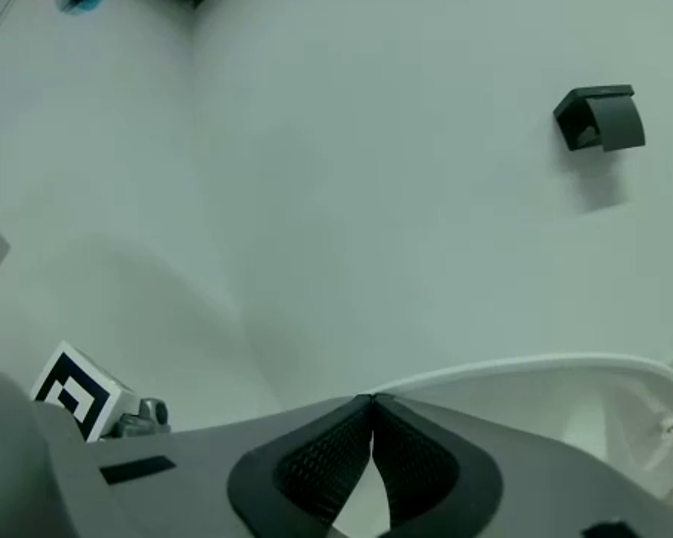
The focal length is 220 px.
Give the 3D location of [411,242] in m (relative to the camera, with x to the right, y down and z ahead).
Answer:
(0.169, -0.062, 0.487)

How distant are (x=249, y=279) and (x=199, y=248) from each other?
22.7 cm

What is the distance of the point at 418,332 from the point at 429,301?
84mm

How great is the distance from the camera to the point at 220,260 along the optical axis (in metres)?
0.797

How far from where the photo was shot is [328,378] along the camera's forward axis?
64.7 cm

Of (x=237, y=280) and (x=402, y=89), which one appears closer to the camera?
(x=402, y=89)

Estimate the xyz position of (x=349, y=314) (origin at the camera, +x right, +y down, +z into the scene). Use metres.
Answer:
(0.032, 0.122, 0.584)

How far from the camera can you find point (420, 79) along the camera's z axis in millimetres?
421

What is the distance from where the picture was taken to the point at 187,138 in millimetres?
794

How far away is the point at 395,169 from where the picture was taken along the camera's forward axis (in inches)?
18.95

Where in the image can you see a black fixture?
[599,117]

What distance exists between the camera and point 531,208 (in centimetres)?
35.5

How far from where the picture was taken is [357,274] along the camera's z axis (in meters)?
0.557

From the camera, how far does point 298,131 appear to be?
1.920ft

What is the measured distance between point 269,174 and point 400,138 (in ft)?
1.293

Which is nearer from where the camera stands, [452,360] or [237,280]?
[452,360]

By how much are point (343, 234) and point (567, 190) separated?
0.533 meters
